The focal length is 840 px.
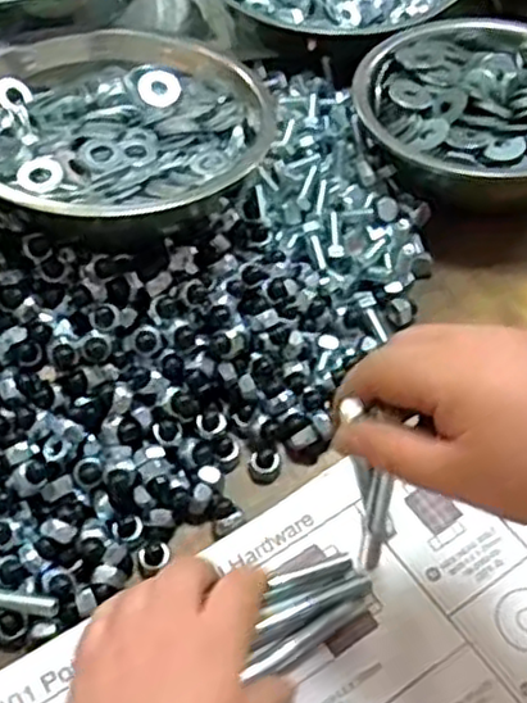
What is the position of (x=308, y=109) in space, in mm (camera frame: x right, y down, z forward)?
(32, -171, 598)

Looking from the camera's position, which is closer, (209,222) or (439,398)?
(439,398)

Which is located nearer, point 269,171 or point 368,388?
point 368,388

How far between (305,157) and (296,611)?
30.4cm

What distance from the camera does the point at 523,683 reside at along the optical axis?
0.39 metres

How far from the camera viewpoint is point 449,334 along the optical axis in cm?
30.1

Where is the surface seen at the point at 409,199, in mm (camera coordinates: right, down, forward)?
(102, -106, 588)

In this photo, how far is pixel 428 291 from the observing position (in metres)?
0.55

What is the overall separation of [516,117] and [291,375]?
241mm

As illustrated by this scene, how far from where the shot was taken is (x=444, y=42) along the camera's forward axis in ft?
2.03

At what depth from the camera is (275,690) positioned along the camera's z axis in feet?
1.21

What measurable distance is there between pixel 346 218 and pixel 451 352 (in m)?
0.27

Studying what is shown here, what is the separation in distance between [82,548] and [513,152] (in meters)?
0.36

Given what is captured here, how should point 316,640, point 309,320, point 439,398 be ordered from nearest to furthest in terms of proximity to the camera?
point 439,398 < point 316,640 < point 309,320

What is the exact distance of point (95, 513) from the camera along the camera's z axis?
433 millimetres

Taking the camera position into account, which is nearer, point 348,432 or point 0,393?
point 348,432

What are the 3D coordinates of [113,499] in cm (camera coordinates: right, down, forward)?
(-7.8, 7.7, 43.6)

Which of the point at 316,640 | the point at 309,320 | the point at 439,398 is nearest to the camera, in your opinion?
the point at 439,398

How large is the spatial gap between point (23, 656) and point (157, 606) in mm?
87

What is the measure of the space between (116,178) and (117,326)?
79 millimetres

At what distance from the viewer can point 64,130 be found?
47.6 cm

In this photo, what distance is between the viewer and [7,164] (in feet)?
1.48

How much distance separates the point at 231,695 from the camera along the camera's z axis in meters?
0.33
